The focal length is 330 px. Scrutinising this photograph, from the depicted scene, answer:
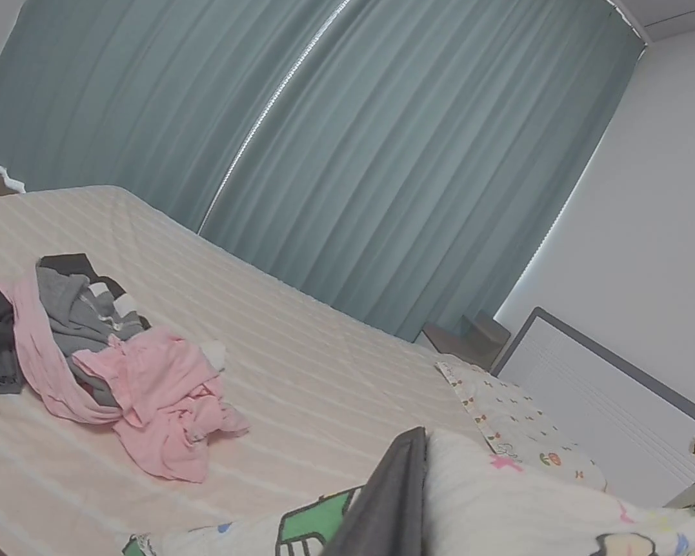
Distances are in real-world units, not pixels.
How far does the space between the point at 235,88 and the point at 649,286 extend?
1.994m

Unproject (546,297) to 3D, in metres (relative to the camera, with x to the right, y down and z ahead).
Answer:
(1.012, 0.112, 1.520)

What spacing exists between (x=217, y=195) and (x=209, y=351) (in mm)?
1049

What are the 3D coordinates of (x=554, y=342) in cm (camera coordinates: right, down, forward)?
(92.3, 30.6, 131.2)

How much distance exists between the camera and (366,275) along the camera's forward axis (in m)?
1.719

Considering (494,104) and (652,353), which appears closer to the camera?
(652,353)

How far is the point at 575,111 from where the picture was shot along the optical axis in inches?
59.96

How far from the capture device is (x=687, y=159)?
940 millimetres

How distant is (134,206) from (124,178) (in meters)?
0.446

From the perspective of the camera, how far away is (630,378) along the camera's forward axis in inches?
34.68

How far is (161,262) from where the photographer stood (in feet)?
3.167

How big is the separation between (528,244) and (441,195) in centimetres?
63.0

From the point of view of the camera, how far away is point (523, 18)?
135.9 cm

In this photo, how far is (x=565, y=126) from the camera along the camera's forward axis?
5.085ft

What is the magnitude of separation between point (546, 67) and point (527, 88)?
0.201 meters

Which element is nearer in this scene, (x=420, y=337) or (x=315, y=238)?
(x=315, y=238)

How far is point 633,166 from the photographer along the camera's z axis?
4.129ft

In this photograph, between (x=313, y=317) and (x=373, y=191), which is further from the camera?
(x=373, y=191)

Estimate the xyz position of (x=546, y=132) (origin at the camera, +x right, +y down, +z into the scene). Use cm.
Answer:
(108.9, -83.2, 155.7)

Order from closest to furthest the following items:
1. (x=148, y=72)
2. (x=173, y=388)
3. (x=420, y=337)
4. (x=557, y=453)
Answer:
1. (x=173, y=388)
2. (x=557, y=453)
3. (x=148, y=72)
4. (x=420, y=337)

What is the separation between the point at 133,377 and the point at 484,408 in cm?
102.0

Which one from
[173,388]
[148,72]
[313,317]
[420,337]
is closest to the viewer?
[173,388]

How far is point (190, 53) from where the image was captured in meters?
1.358
